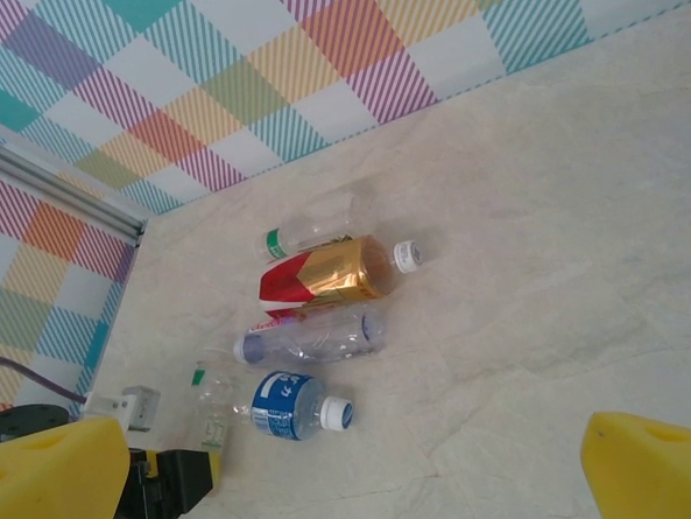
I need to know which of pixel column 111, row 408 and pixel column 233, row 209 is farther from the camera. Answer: Pixel column 233, row 209, I'd say.
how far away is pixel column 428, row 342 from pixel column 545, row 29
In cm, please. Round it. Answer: Somewhere around 35 cm.
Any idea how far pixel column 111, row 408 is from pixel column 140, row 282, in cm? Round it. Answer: Looks like 39 cm.
